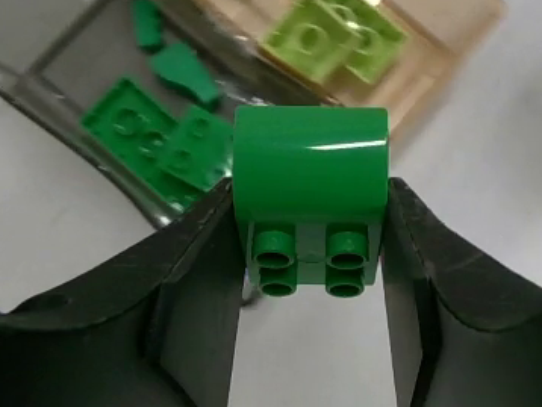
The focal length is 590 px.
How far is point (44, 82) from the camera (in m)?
0.283
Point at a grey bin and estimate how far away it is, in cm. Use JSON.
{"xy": [5, 26], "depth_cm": 24.8}
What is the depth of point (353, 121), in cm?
12.8
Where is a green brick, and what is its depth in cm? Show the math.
Position in the image: (309, 191)
Opposite edges: (233, 201), (386, 201)
Apparent span = 386 − 233 = 153 px
True span ≈ 3.2 cm
Depth = focal length × true span ÷ apparent span = 590 × 3.2 ÷ 153 = 12.3 cm
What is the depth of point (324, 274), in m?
0.144
